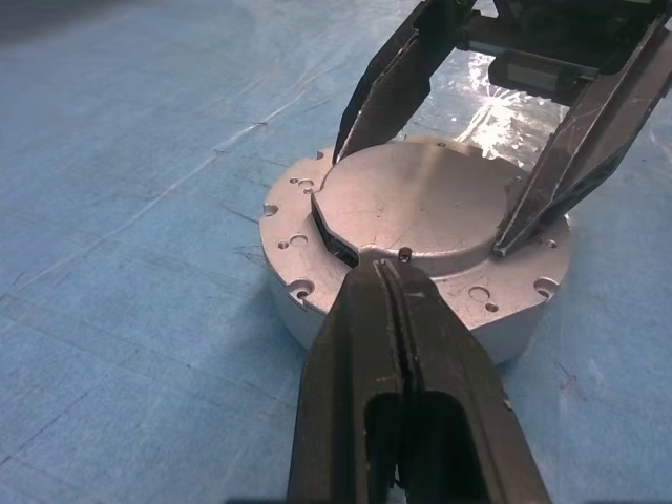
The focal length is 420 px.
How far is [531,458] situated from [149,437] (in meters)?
0.103

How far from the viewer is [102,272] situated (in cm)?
16.1

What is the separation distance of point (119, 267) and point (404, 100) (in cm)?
12.6

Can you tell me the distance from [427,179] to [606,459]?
0.092m

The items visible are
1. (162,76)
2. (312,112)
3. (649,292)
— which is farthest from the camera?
(162,76)

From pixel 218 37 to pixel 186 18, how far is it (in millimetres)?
76

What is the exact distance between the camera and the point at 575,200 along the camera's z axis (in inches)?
4.27

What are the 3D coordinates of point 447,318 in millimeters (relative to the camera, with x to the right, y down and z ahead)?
(18, 12, 71)

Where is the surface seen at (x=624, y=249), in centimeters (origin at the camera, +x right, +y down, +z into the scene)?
(11.5, 0.0, 16.7)

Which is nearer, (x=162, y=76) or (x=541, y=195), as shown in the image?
(x=541, y=195)

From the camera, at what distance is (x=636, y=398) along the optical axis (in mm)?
122

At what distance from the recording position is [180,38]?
36.7 centimetres

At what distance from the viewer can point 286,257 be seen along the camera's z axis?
4.61 inches

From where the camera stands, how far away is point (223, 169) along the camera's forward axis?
215 mm

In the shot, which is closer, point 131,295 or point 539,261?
point 539,261

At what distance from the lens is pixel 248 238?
0.176m

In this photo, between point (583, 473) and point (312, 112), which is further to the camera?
point (312, 112)

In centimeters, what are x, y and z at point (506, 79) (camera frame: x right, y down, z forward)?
(6.1, -6.3, 15.2)

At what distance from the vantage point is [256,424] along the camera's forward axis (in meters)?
0.118

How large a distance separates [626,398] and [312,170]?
0.121 m

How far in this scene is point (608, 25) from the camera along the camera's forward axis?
0.122 m

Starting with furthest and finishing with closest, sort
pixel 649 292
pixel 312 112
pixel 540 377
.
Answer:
1. pixel 312 112
2. pixel 649 292
3. pixel 540 377

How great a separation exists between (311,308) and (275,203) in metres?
0.043
